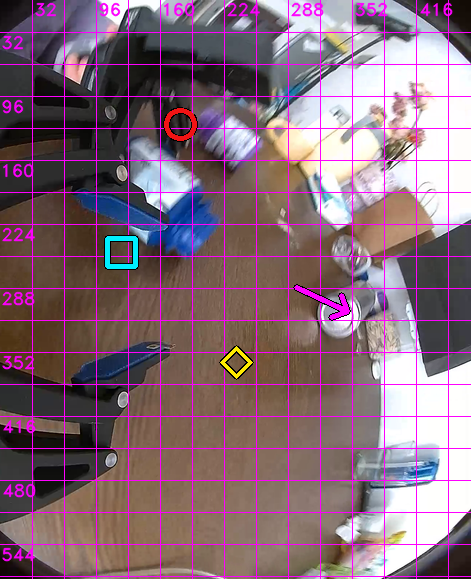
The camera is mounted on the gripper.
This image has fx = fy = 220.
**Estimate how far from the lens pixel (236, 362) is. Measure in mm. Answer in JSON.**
{"estimate_mm": 181}

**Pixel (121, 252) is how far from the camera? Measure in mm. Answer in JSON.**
{"estimate_mm": 155}

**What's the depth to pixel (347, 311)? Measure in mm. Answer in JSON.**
{"estimate_mm": 253}

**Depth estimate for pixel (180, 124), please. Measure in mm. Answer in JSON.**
{"estimate_mm": 157}

